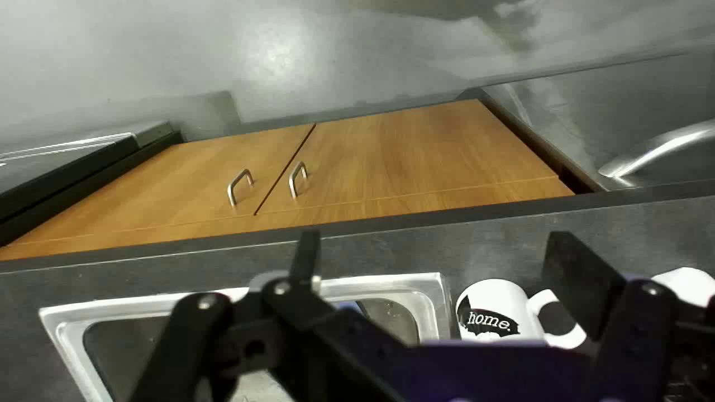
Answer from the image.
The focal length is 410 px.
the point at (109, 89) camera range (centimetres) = 133.5
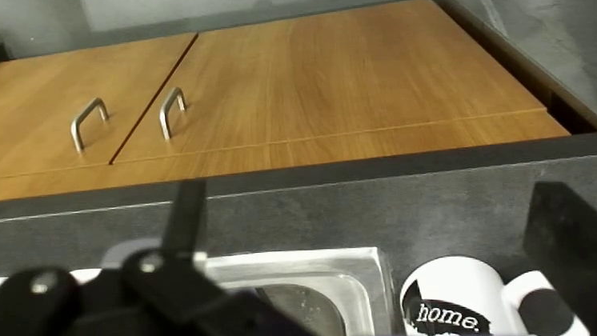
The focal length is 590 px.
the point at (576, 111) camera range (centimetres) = 54.6
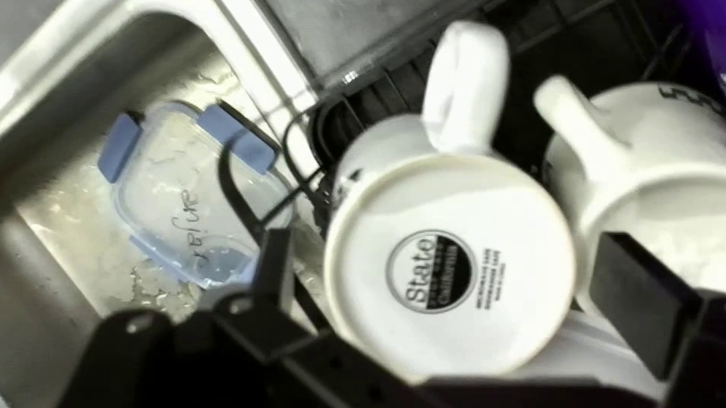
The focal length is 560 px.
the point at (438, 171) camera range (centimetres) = 18.3
